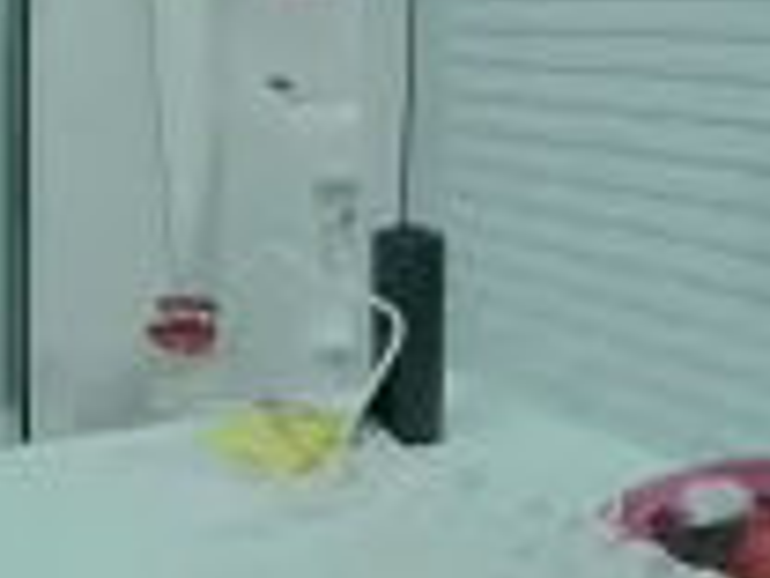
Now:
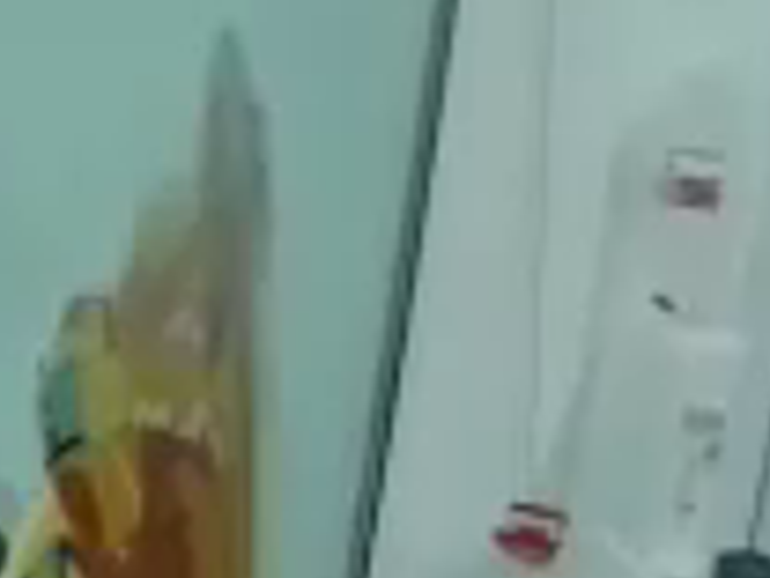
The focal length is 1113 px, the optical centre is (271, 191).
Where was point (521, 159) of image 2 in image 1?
out of view
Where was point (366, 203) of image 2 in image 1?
out of view
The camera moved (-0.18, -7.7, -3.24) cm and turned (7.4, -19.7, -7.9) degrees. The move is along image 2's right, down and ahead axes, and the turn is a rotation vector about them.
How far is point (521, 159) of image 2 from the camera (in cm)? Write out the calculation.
Match in image 1: out of view, so can't triangulate
Estimated depth ≈ 187.6 cm
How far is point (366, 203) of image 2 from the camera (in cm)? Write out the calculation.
Match in image 1: out of view, so can't triangulate
Estimated depth ≈ 172.5 cm
